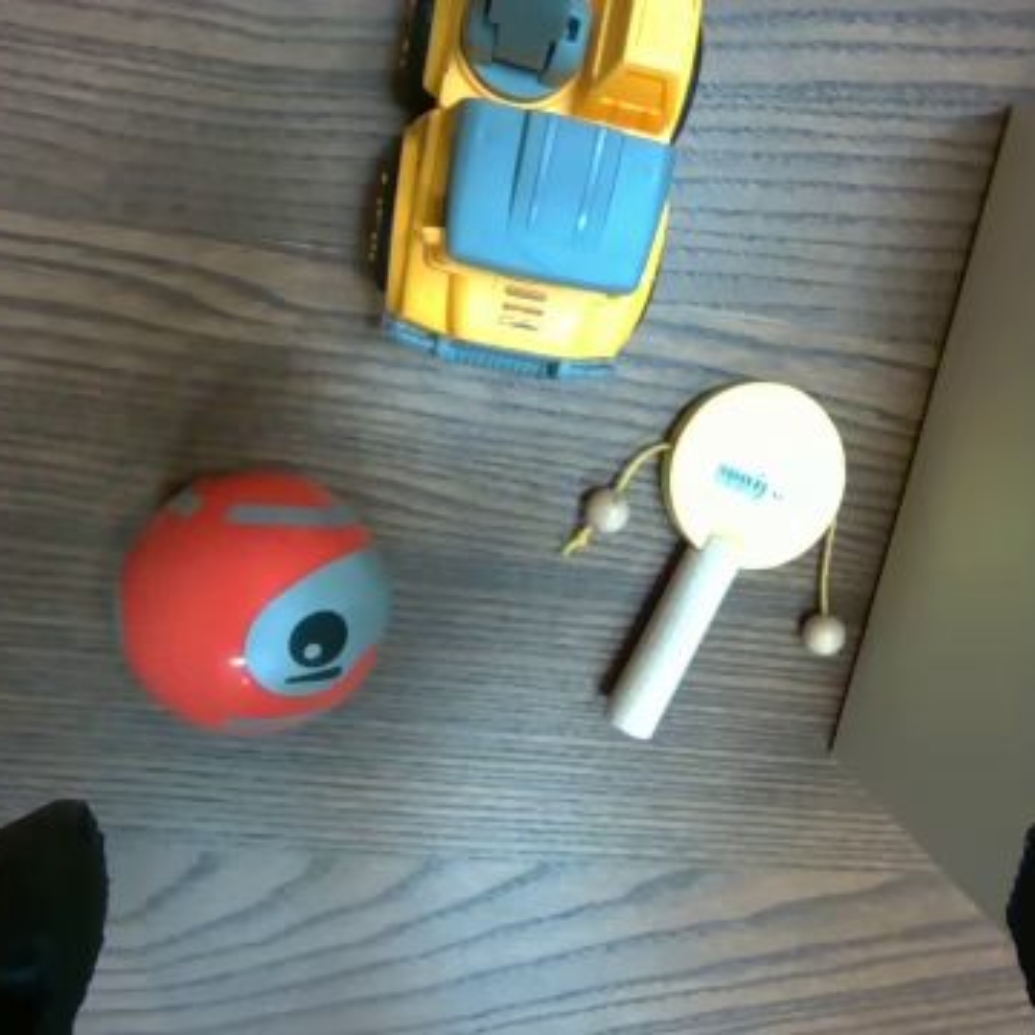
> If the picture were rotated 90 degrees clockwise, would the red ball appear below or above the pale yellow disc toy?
Above
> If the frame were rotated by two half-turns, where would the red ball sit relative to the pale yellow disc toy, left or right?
Left
